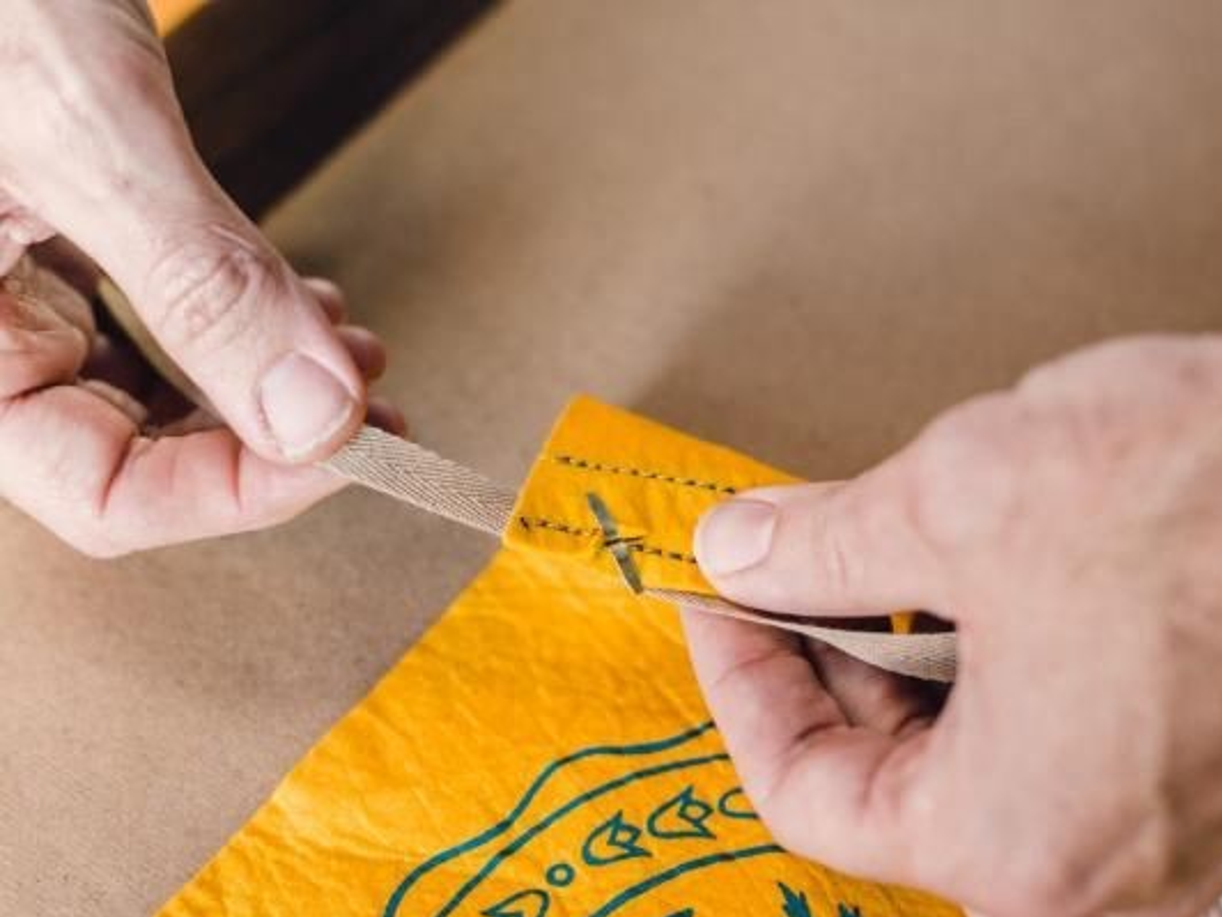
How far does the beige twill tape lie from the point of view of this shot?
A) 13.7 inches
B) 7.2 inches
A)
How far does the spot at (940, 564) lie from the point of view of this shot?
A) 18.7 inches
B) 11.3 inches
B)
How far does the spot at (42, 65) lie from the point of view of this shot?
A) 20.9 inches
B) 13.2 inches
C) 8.3 inches
D) 33.3 inches
B)
How far does the spot at (416, 844) lie from the point of view of this shot?
A) 13.6 inches
B) 8.4 inches
C) 5.2 inches
D) 22.1 inches
A)
How far does the spot at (157, 182) lie from the point of view of this shot?
A) 13.1 inches
B) 24.2 inches
C) 7.1 inches
A)
Please estimate how far the spot at (416, 844) lies from the beige twill tape located at (499, 502).
A) 2.4 inches
B) 4.5 inches
A)
Please estimate how far the spot at (940, 564) lies from the spot at (157, 182).
A) 12.1 inches
B) 5.8 inches
B)
